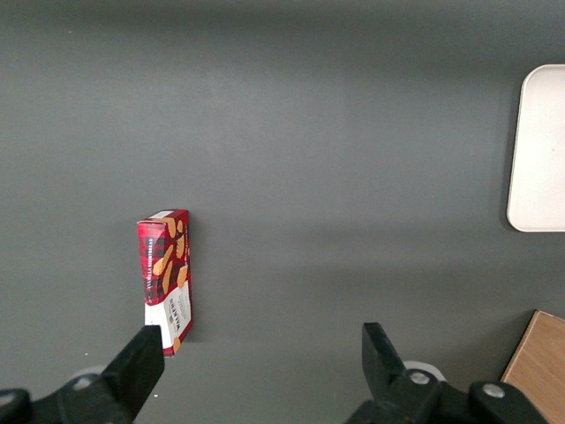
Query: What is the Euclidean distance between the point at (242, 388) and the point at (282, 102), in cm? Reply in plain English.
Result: Measured in 3D, the distance from the point at (242, 388) to the point at (282, 102) is 48.4 centimetres.
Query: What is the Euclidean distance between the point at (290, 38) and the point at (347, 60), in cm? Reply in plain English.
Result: Measured in 3D, the distance from the point at (290, 38) to the point at (347, 60) is 9.1 centimetres.
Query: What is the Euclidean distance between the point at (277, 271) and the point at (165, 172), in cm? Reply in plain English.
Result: Measured in 3D, the distance from the point at (277, 271) to the point at (165, 172) is 23.7 centimetres.
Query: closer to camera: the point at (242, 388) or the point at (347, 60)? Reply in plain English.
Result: Between the point at (242, 388) and the point at (347, 60), the one more in the foreground is the point at (347, 60).
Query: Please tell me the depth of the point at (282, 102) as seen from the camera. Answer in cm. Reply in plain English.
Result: The z-distance from the camera to the point at (282, 102) is 51.9 centimetres.
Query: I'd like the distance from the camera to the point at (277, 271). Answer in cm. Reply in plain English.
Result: From where the picture was taken, the point at (277, 271) is about 56.2 centimetres away.
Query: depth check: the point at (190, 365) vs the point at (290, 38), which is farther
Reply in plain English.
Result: In this photo, of the point at (190, 365) and the point at (290, 38), the more distant one is the point at (190, 365).
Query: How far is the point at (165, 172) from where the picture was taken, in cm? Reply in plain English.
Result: The point at (165, 172) lies at roughly 53.3 centimetres from the camera.
